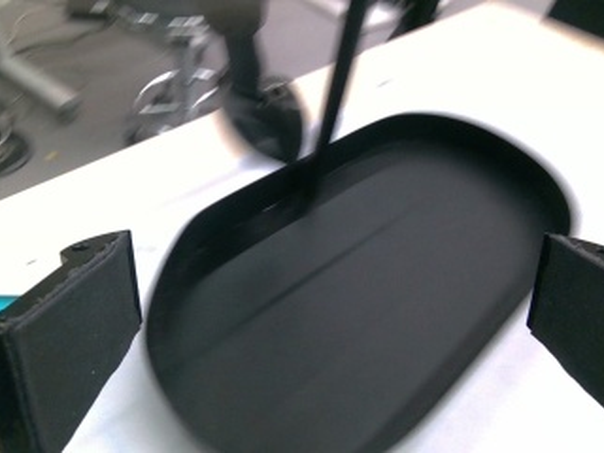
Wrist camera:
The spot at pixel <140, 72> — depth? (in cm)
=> 154.6cm
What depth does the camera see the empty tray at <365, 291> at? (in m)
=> 0.246m
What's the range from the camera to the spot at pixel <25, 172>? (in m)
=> 1.154m
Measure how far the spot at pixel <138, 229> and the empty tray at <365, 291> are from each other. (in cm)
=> 15.0cm
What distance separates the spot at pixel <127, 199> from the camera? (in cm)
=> 28.6cm
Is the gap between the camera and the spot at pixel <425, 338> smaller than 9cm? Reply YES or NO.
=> NO
